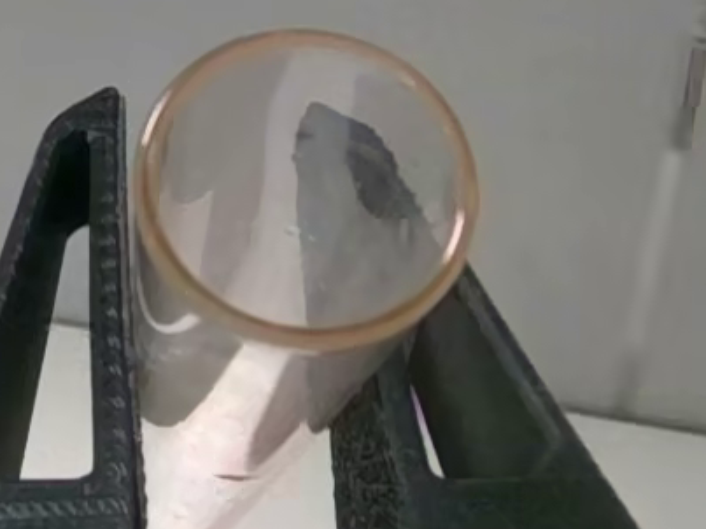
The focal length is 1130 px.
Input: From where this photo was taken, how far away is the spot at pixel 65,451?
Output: It's roughly 20.2 in from the lens.
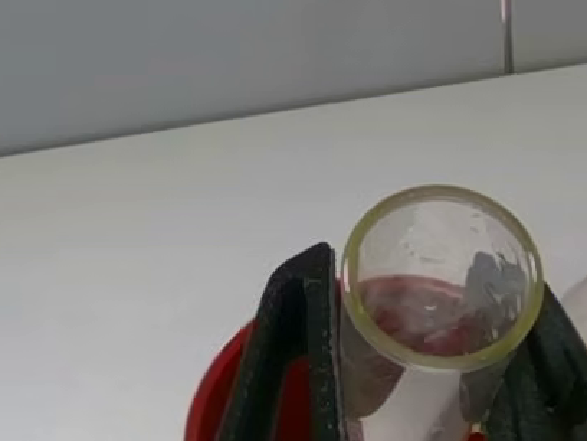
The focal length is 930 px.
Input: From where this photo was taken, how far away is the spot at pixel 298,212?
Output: It's roughly 14.9 in from the lens.
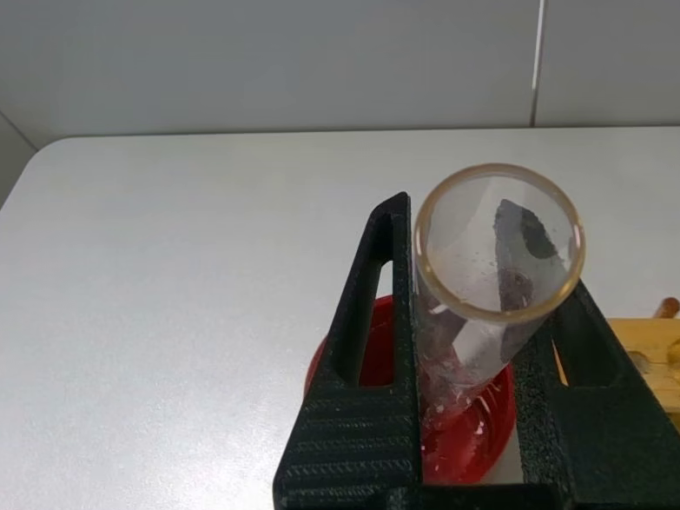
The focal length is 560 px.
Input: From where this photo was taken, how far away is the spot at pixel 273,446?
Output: It's roughly 12.2 in from the lens.
